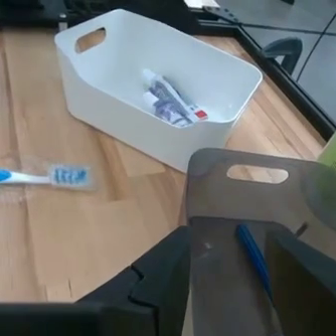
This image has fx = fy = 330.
The three-part move needed to put the fingertips on the blue razor at (254, 254) is 3.3 centimetres to the right, 10.5 centimetres down and 15.3 centimetres forward.
